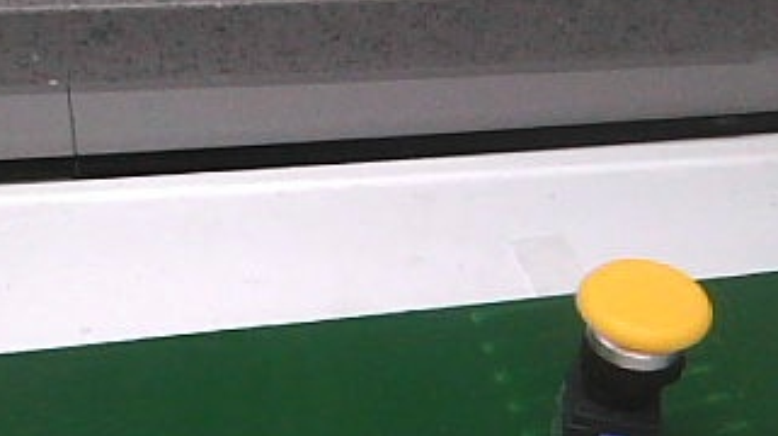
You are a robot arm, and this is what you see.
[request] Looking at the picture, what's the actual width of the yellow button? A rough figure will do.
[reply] ~4 cm
